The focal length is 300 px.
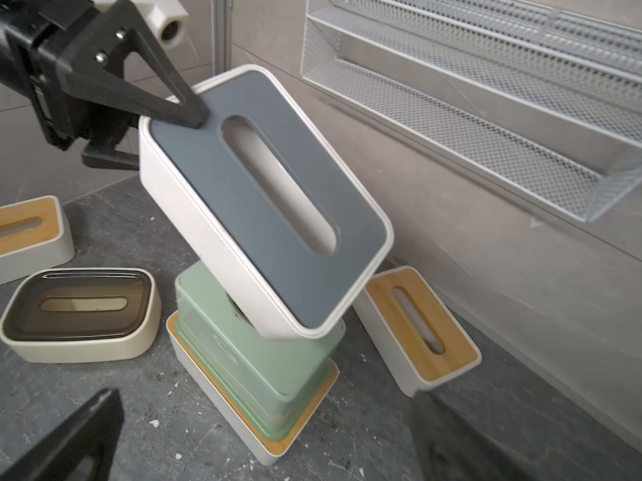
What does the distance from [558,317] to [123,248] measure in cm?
76.8

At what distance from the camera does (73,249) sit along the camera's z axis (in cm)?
49.4

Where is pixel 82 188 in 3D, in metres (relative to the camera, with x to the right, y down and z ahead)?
(-0.569, -0.116, 0.622)

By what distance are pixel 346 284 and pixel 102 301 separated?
39.3 centimetres

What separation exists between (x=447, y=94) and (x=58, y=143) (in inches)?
20.79

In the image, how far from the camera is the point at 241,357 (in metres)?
0.278

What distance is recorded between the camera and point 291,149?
0.224m

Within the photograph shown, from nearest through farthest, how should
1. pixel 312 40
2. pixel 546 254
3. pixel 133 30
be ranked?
1. pixel 133 30
2. pixel 312 40
3. pixel 546 254

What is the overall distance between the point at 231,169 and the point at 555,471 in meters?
0.610

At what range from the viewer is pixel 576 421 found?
56.1 centimetres

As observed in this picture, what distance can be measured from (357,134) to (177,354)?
510 mm

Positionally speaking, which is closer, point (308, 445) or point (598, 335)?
point (308, 445)

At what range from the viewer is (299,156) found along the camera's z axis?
226mm

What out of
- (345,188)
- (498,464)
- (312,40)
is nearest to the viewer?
(498,464)

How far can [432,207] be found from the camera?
604 millimetres

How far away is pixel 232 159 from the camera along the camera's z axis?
191 millimetres

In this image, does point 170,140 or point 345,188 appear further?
point 345,188

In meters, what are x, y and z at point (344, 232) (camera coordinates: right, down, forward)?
(0.015, -0.006, 0.226)

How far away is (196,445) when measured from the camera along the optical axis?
0.380 m

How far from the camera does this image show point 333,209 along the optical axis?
0.227 metres

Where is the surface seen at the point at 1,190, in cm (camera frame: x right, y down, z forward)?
(-64.7, -9.4, 50.1)

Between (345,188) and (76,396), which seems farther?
(76,396)

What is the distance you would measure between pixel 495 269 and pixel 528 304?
7.1cm
